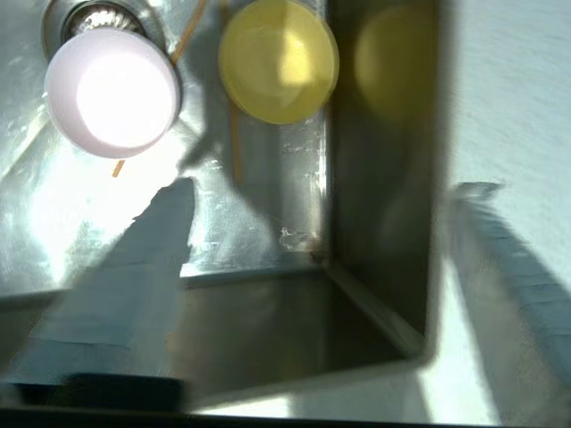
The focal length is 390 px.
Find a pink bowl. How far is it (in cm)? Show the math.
Pixel: (111, 91)
Endpoints: (66, 137), (157, 46)
Apparent size = √((157 - 66)² + (137 - 46)²) = 129 px
Actual size ≈ 12.4 cm
Depth = focal length · actual size / apparent size = 390 · 12.4 / 129 = 37.5 cm
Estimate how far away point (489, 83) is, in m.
0.277
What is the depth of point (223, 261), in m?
0.469
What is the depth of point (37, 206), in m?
0.411
